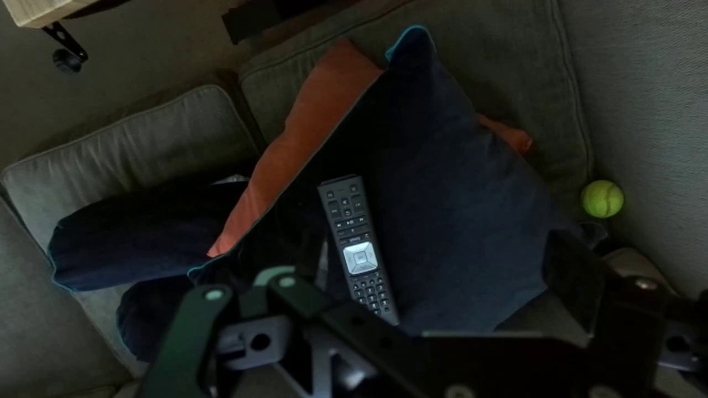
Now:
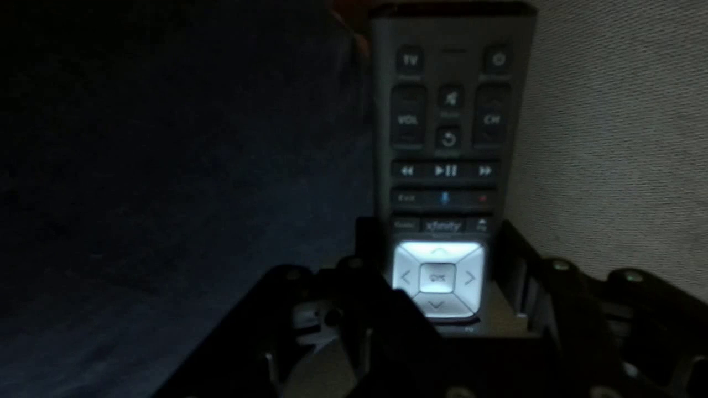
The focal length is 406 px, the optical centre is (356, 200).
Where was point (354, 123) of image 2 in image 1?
[509, 172]
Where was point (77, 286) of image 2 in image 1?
[400, 263]
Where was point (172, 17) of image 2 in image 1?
[428, 147]
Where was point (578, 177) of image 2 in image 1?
[682, 177]
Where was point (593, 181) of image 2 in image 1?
[693, 177]
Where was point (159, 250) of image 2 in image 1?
[430, 244]
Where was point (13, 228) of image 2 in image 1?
[381, 238]
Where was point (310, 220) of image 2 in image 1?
[495, 226]
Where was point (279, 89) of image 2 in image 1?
[471, 164]
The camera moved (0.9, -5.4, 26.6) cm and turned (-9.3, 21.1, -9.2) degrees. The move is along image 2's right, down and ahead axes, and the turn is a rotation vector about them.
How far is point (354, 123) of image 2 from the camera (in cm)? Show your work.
Same point in image 1: (509, 172)
Lens distortion: small
Without the rotation = (509, 172) rotated by (9.3, -21.1, 9.2) degrees = (362, 120)
Shift in x = 362 - 354 = 8 px, too small to triangulate
Depth by eye ≈ 26.9 cm
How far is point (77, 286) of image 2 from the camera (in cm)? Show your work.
Same point in image 1: (400, 263)
Lens distortion: small
Without the rotation = (400, 263) rotated by (9.3, -21.1, 9.2) degrees = (243, 191)
Shift in x = 243 - 77 = 166 px
Pixels from centre = 243 - 356 = -113 px
Depth = (focal length * move right - pixels from centre * move ahead) / shift = (406 * 0.9 - (-113) * 26.6) / 166 = (365.4 - (-3005.8)) / 166 = 3371.2 / 166 = 20.3 cm
